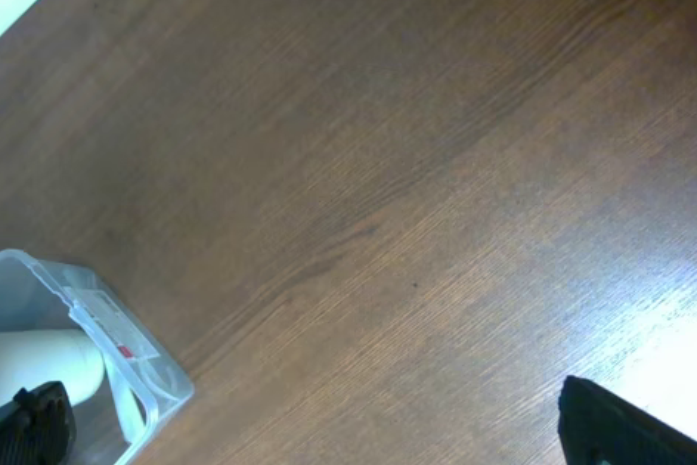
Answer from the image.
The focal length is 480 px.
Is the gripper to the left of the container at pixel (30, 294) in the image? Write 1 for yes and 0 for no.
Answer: 0
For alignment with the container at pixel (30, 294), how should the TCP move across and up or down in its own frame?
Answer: 24.4 cm left, then 15.4 cm down
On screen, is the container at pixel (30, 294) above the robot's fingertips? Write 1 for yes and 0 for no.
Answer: 1
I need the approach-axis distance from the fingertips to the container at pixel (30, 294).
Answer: Approximately 28.9 cm
